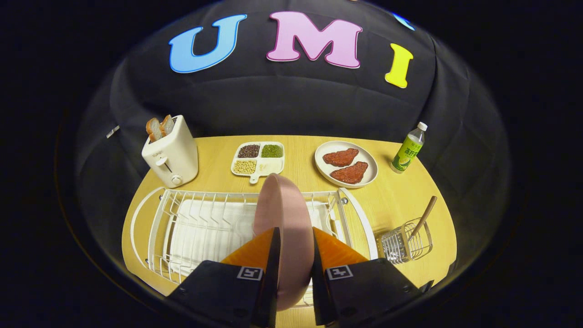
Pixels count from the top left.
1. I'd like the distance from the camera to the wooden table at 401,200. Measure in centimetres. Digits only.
34.4
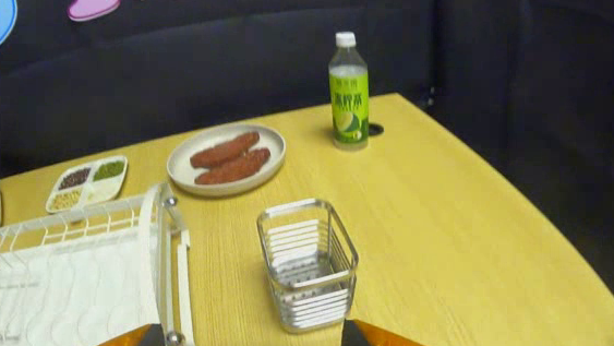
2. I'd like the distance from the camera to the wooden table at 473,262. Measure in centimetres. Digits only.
36.2
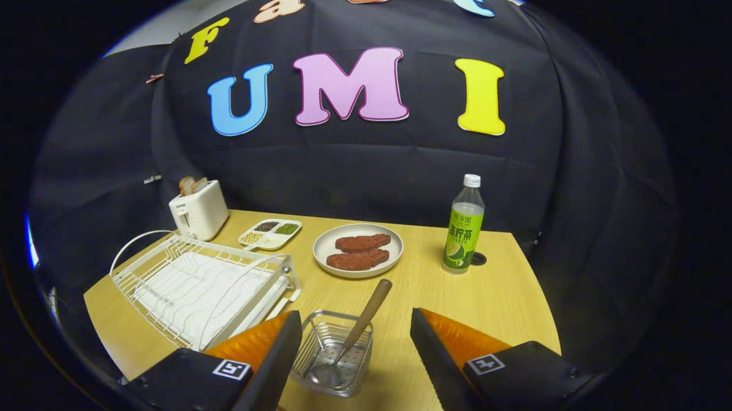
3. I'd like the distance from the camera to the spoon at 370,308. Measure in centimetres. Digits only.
19.3
